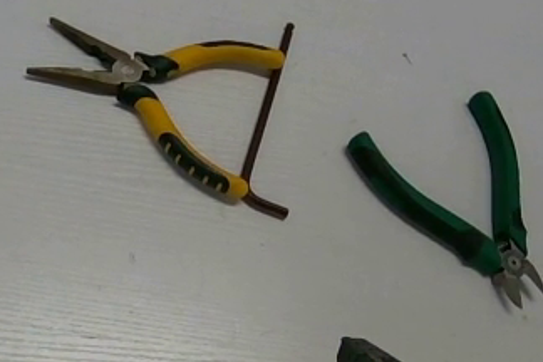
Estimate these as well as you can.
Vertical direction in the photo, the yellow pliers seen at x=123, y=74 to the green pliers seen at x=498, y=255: down.
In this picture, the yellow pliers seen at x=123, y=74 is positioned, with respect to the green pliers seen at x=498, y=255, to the left.
